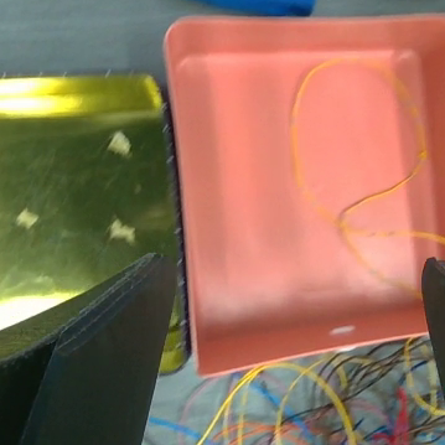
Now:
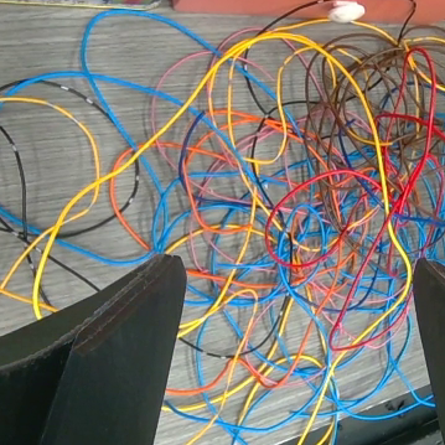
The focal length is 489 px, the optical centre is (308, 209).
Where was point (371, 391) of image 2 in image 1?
out of view
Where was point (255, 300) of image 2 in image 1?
out of view
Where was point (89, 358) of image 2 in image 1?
on the gripper
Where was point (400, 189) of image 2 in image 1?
out of view
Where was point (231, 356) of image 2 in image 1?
out of view
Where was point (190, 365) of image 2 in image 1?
out of view
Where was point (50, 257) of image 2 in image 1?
out of view
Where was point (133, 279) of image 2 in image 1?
on the gripper
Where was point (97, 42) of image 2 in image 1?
hidden
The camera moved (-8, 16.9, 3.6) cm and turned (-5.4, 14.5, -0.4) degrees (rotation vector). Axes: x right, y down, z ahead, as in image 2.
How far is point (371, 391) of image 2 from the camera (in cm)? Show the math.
Same point in image 1: out of view, so can't triangulate
Estimated depth: about 35.3 cm
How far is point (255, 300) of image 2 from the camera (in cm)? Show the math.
Same point in image 1: out of view, so can't triangulate
Estimated depth: about 28.6 cm
